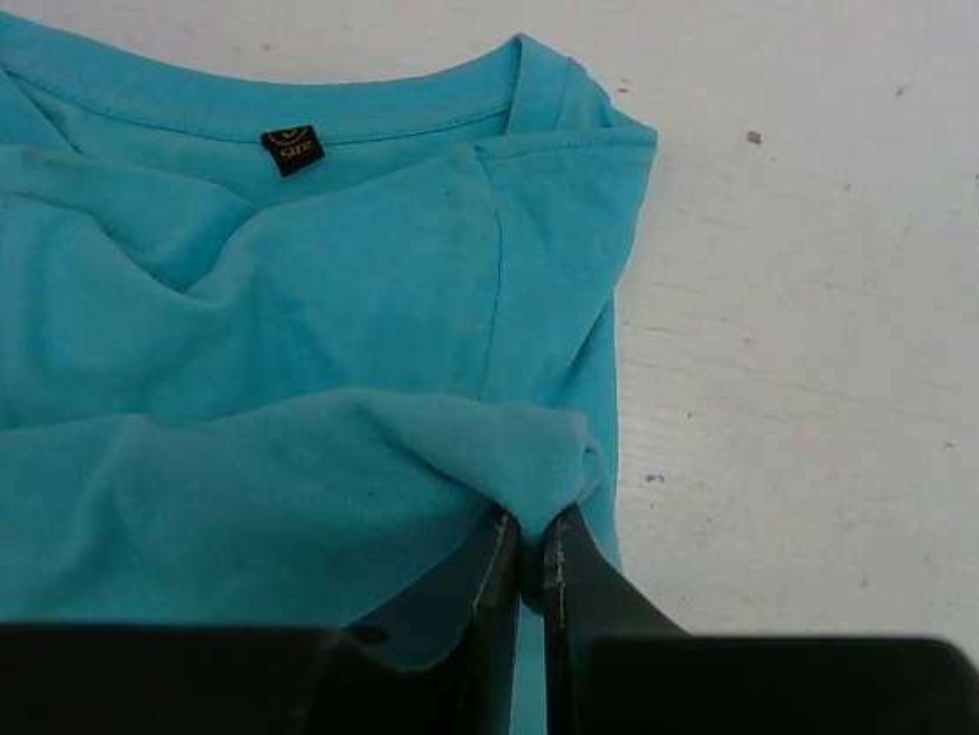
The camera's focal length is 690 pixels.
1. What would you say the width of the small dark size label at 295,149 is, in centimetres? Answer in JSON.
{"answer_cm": 1.5}
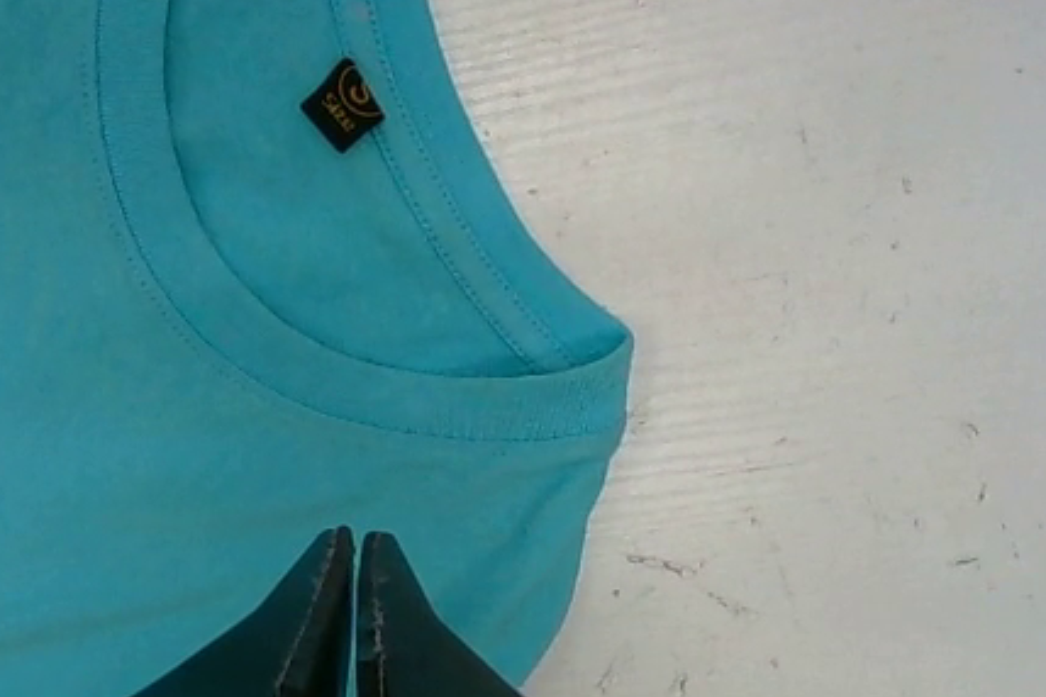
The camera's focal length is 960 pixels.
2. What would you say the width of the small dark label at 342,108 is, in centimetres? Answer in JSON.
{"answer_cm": 1.6}
